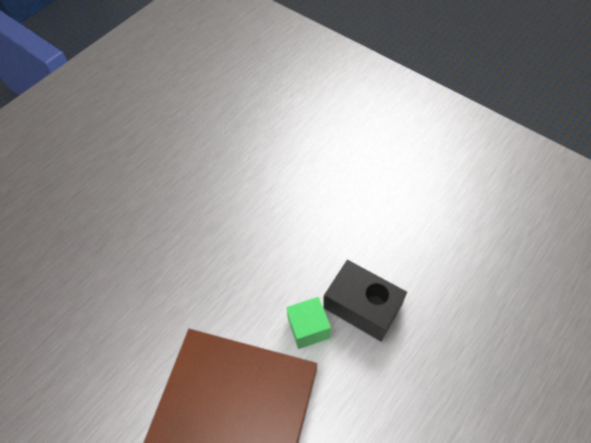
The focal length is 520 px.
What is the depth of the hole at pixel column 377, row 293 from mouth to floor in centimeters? ~3 cm
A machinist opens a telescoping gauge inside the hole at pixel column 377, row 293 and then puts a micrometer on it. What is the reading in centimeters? ~2 cm
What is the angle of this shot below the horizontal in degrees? ~59 degrees
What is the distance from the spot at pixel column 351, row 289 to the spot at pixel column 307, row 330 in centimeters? ~6 cm
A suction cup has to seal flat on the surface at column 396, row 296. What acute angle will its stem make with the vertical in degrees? ~1 degree
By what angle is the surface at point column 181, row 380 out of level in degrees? ~0 degrees
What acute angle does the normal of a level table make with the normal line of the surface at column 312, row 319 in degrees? ~0 degrees
